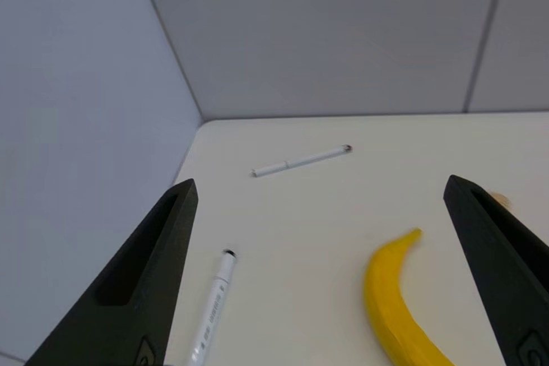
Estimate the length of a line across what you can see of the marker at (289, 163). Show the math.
Physical span ~ 14.6 cm
Edge pixels: (251, 174), (351, 147)
Apparent span = sqrt((351 - 251)**2 + (174 - 147)**2) = 104 px
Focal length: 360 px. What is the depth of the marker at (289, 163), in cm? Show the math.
Distance = focal length * physical span / apparent span = 360 * 14.6 / 104 = 50.5 cm
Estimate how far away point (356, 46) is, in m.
0.47
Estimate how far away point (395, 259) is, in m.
0.36
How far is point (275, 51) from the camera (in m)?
0.49
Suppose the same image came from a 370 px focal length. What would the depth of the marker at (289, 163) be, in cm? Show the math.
Distance = focal length * physical span / apparent span = 370 * 14.6 / 104 = 51.9 cm
